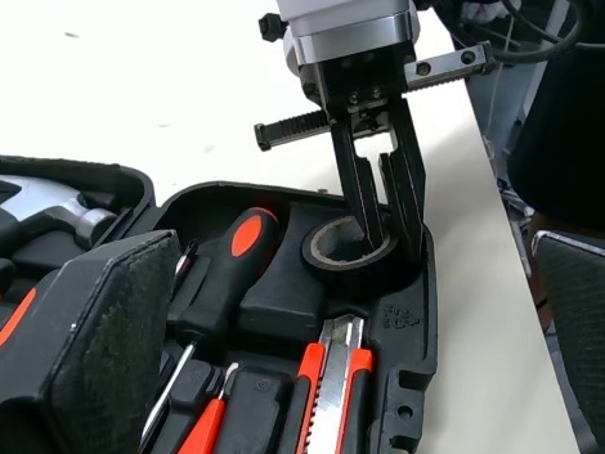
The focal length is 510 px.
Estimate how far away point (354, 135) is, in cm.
23.1
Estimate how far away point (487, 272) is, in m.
0.289
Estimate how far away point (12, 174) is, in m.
0.283
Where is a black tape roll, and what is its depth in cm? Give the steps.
Pixel: (337, 255)
Edge pixels: (320, 280), (394, 235)
Apparent size = √((394 - 320)² + (280 - 235)²) = 87 px
Physical size ≈ 3.9 cm
Distance = focal length · physical size / apparent size = 510 · 3.9 / 87 = 22.9 cm
